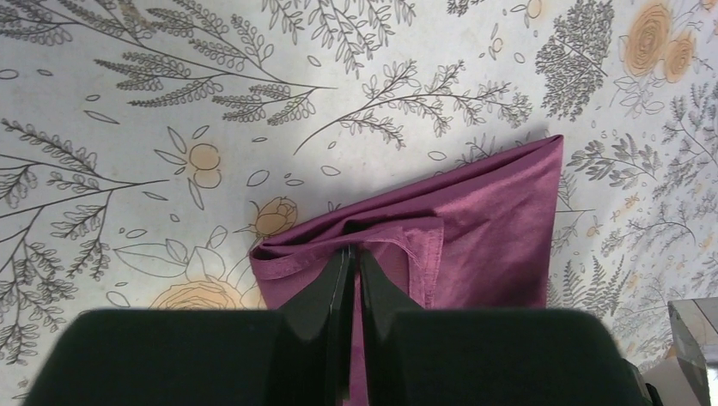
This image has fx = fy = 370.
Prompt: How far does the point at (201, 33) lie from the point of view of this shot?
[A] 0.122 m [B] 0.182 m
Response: [A] 0.122 m

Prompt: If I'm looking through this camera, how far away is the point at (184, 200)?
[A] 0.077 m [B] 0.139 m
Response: [B] 0.139 m

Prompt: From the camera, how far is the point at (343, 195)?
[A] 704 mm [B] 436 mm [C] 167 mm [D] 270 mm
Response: [C] 167 mm

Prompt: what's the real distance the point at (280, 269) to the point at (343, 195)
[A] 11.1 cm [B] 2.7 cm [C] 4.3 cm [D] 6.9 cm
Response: [C] 4.3 cm

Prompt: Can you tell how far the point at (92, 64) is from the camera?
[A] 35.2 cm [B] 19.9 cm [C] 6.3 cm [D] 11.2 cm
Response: [D] 11.2 cm

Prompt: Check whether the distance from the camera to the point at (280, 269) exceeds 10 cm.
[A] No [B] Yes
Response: [B] Yes

